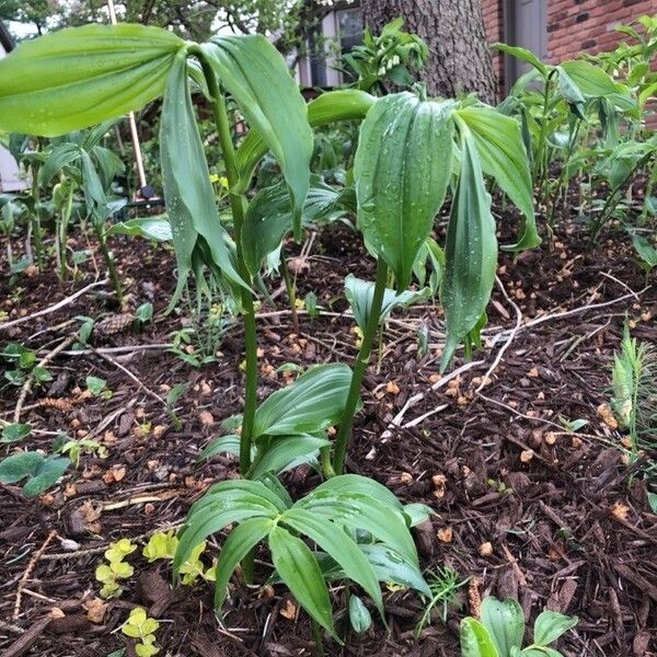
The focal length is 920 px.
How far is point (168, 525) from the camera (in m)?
0.956
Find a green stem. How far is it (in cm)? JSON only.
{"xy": [242, 266], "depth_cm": 77.4}
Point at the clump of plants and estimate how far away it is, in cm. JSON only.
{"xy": [511, 631], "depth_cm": 79.3}
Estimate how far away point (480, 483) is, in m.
0.981
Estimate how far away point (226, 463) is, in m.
1.038
